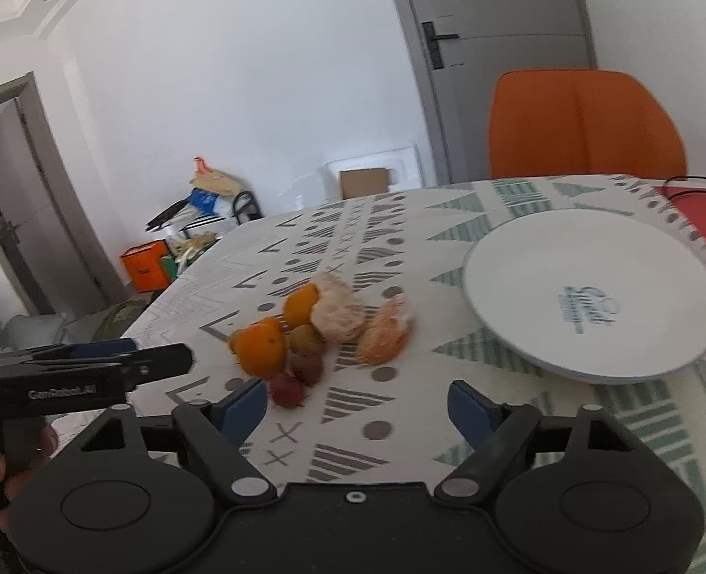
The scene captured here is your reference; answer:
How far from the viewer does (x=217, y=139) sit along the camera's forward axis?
177.8 cm

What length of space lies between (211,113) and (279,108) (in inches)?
16.37

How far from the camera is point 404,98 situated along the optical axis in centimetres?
147.8

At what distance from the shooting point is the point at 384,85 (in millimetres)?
1464

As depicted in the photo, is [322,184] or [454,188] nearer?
[454,188]

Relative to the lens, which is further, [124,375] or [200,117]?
[200,117]

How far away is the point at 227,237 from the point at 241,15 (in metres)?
1.529

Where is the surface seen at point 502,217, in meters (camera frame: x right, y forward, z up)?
(0.169, 0.376, 0.080)

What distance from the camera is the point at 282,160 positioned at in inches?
70.29

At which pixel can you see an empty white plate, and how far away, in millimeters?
(562, 270), 268 millimeters

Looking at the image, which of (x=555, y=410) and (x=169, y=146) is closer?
(x=555, y=410)

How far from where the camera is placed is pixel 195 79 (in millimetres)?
1588

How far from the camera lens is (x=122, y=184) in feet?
6.784

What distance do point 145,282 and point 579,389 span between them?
2728mm

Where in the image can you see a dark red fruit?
(286, 390)

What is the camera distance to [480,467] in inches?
2.38

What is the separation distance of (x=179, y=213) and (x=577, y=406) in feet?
6.831

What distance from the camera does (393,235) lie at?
0.408 metres

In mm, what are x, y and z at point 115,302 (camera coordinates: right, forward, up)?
(-1946, 2465, -113)
